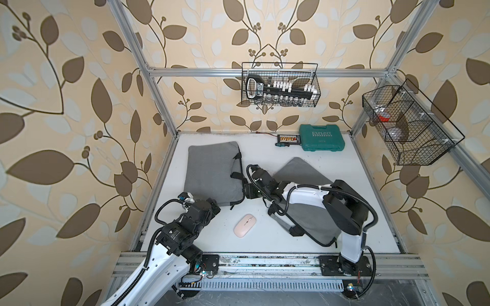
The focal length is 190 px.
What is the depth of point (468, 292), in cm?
60.4
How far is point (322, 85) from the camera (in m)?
1.013
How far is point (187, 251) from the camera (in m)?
0.663
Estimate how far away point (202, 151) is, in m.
1.111
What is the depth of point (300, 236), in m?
0.821
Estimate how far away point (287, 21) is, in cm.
78.2
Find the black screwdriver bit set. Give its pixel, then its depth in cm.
(283, 140), 117.3 cm
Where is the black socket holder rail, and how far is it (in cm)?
(255, 89), 86.8 cm
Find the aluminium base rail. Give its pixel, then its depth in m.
(232, 267), 0.761 m
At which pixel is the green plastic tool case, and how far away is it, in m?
(329, 138), 1.143 m
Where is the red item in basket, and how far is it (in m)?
(383, 116), 0.824 m
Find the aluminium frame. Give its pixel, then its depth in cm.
(483, 182), 53.5 cm
